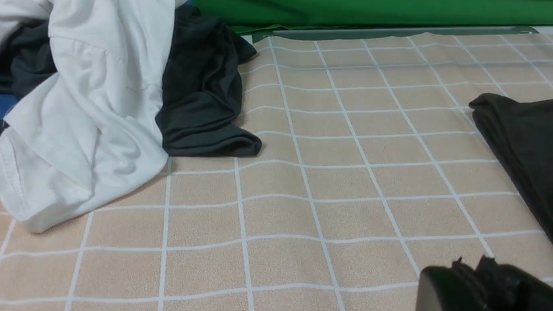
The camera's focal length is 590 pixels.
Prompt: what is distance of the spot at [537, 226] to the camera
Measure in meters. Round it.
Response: 0.38

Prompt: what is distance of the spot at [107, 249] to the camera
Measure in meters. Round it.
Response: 0.34

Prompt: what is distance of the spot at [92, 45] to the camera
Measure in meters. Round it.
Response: 0.44

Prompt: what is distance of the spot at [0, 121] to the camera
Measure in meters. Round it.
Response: 0.43

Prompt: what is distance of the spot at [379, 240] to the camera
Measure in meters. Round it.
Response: 0.36

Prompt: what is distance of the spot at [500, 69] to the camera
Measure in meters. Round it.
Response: 0.56

